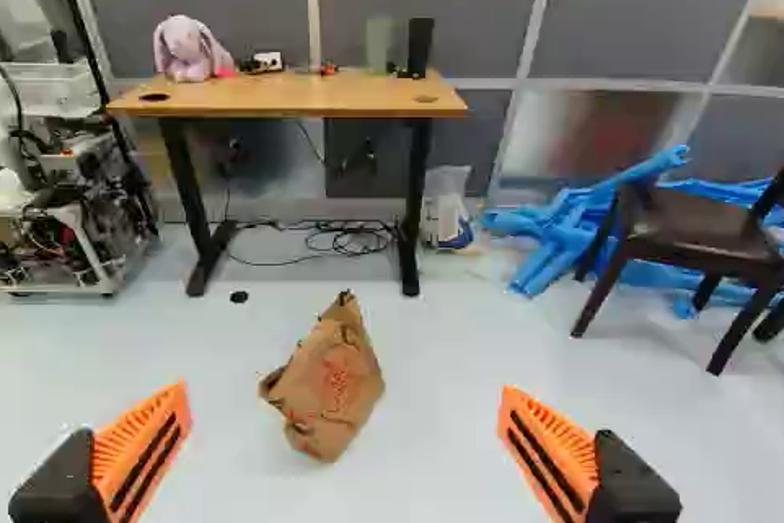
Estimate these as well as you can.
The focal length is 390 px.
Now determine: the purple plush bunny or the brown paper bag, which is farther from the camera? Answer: purple plush bunny
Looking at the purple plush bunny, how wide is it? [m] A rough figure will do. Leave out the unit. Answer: 0.24
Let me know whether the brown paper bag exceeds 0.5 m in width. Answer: No
